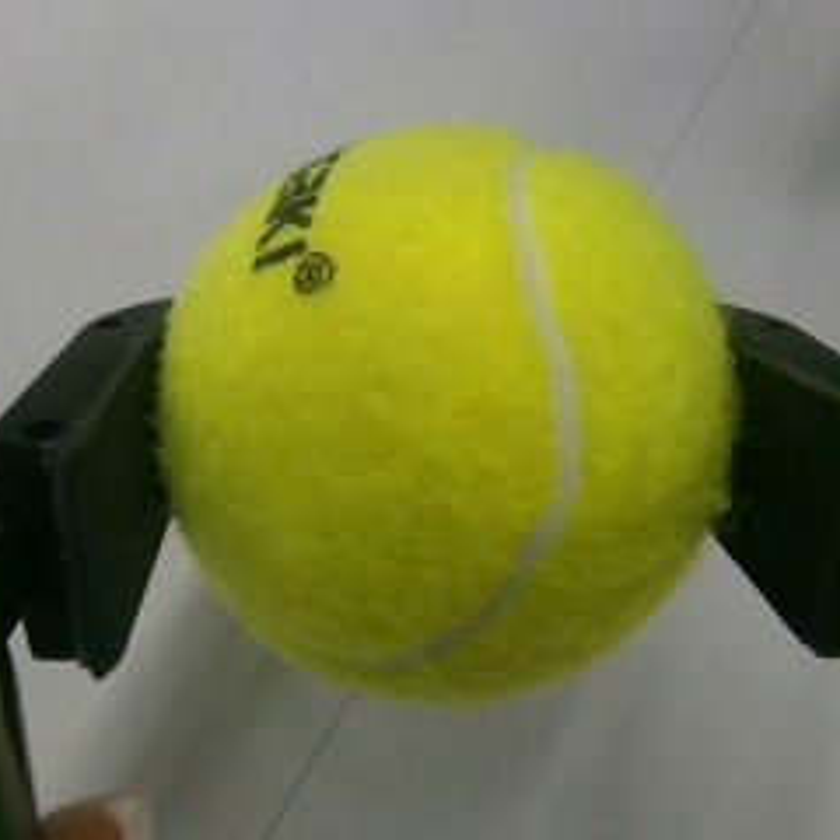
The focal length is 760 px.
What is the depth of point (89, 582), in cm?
7.9
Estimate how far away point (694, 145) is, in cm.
20.1
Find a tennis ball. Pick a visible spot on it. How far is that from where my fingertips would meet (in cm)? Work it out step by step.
Where the fingertips would meet: pixel (414, 387), depth ≈ 10.8 cm
Tennis ball: pixel (446, 369), depth ≈ 7.4 cm
Ahead = object depth - fingertip depth = 7.4 - 10.8 = -3.4 cm
Right of the fingertips ≈ 0.2 cm
Down from the fingertips ≈ 0.0 cm
Distance = √(ahead² + right² + down²) = √((-3.4)² + 0.2² + 0.0²) = 3.4 cm
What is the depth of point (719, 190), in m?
0.20
